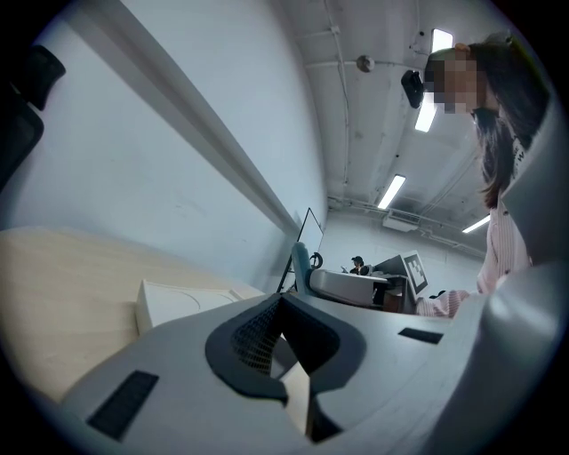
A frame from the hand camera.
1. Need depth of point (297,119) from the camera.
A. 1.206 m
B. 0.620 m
A.
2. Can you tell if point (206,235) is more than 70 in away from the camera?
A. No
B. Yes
A.
